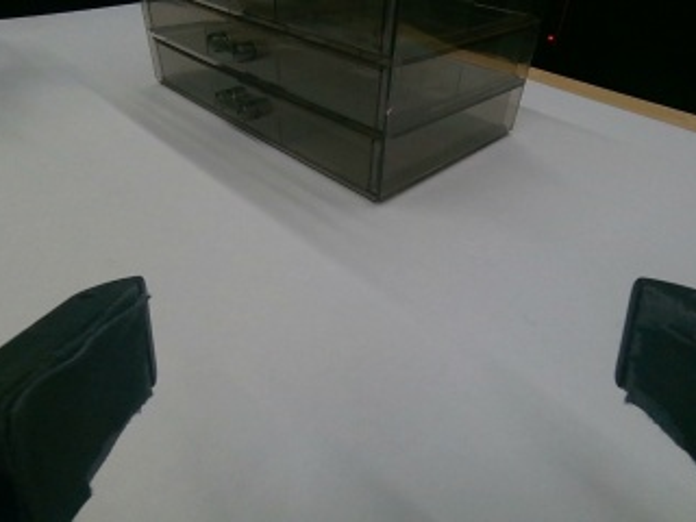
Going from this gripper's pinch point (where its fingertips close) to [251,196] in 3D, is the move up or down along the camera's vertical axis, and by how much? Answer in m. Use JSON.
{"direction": "up", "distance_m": 0.042}

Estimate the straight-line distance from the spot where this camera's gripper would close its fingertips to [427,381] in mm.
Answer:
62

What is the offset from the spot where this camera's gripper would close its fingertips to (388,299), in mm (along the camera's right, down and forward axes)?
(9, 7, 79)

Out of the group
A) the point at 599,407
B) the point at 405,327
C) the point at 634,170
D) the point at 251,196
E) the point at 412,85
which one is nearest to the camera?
the point at 599,407

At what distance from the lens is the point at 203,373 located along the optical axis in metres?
0.160

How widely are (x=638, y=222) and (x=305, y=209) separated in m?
0.170

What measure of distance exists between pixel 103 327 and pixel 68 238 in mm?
172

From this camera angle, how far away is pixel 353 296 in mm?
191

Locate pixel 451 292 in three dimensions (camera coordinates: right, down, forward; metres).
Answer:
(0.042, 0.013, 0.195)

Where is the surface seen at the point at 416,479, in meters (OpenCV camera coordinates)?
(0.020, 0.063, 0.135)

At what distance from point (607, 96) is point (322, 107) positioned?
0.325 meters

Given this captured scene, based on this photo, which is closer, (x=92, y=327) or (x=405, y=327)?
(x=92, y=327)

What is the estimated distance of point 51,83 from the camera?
35.9cm

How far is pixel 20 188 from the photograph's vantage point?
24.5cm

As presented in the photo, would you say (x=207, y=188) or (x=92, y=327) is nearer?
(x=92, y=327)

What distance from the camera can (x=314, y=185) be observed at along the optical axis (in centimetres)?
25.7

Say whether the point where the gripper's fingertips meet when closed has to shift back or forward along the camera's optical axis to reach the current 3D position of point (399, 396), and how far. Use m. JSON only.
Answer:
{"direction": "forward", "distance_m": 0.043}

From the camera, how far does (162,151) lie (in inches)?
11.13

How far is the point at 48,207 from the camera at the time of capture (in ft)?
0.761

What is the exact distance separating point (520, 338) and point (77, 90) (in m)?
0.357

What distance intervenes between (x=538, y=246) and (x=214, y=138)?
8.00 inches

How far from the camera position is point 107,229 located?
0.724 feet

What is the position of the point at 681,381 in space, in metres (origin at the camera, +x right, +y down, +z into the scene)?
(0.053, 0.019, 0.075)

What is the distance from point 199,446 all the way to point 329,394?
0.141ft

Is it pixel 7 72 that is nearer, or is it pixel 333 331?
pixel 333 331

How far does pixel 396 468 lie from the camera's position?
0.450 ft

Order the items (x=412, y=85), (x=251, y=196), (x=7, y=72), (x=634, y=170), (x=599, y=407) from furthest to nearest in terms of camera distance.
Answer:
(x=7, y=72)
(x=634, y=170)
(x=251, y=196)
(x=412, y=85)
(x=599, y=407)
